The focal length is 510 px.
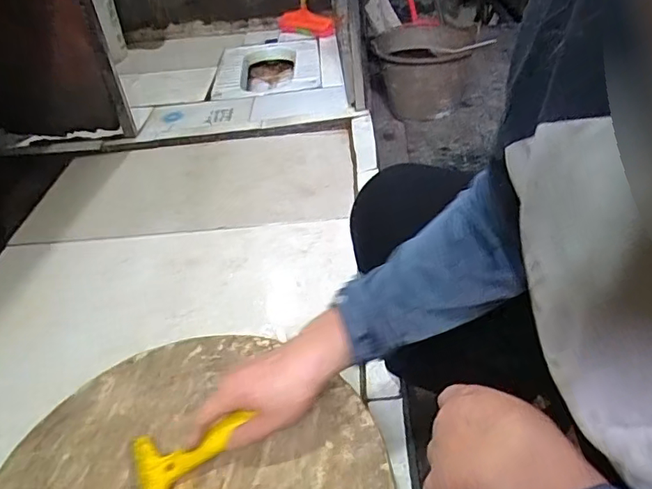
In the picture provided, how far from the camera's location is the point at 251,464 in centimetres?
49.9

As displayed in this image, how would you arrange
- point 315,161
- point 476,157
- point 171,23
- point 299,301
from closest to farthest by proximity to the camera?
point 299,301
point 315,161
point 476,157
point 171,23

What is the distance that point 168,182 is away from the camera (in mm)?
1355

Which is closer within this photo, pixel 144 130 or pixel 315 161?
pixel 315 161

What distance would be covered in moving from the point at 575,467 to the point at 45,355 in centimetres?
85.4

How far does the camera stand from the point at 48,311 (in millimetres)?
977

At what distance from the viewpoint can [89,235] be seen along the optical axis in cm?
118.9

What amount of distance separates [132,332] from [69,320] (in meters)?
0.148

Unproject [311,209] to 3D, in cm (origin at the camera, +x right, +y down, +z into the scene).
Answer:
(-3.5, -8.1, 119.0)

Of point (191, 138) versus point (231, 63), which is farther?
point (231, 63)

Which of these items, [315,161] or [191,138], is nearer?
[315,161]

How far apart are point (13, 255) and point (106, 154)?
1.437ft

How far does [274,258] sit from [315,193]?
0.265 meters

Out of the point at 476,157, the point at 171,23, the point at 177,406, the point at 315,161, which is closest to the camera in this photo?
the point at 177,406

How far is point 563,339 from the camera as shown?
0.898 feet

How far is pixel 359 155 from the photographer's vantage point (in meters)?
1.328

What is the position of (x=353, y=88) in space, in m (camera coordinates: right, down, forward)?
(0.080, -0.451, 1.493)

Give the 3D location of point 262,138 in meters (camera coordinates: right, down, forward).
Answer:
(-0.183, -0.303, 1.477)

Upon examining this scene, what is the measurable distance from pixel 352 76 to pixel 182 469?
1226 mm

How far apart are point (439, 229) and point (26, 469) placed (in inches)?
18.55

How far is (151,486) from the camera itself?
0.477 meters

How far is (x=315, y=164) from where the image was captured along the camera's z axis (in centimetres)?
133.7

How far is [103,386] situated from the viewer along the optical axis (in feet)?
1.950
